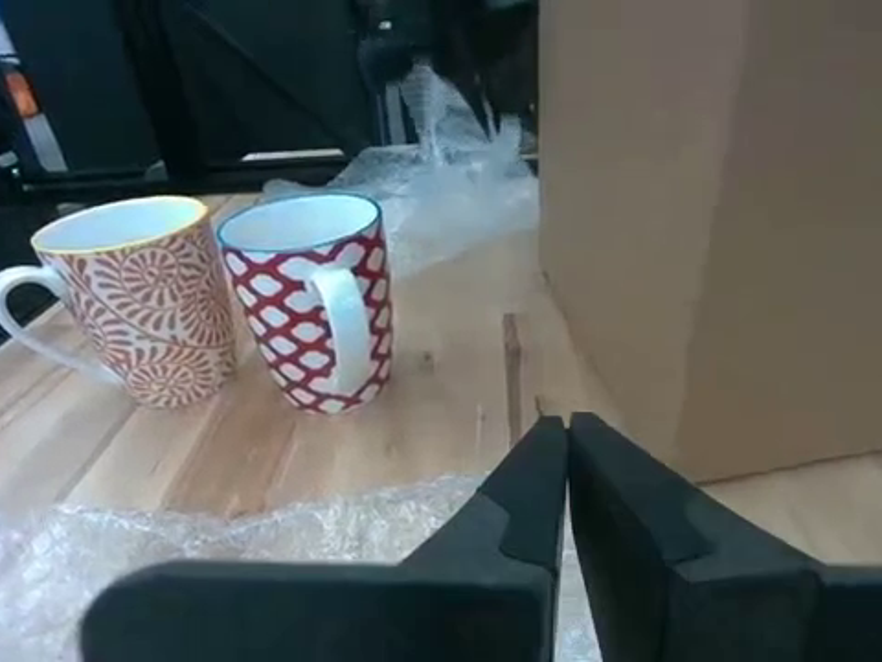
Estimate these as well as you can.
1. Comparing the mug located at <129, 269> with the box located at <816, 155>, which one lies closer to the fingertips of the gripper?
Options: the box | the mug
the box
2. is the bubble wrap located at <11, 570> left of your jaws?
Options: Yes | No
Yes
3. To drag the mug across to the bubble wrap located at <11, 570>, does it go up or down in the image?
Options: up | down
down
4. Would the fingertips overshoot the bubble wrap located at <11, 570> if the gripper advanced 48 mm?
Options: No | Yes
No
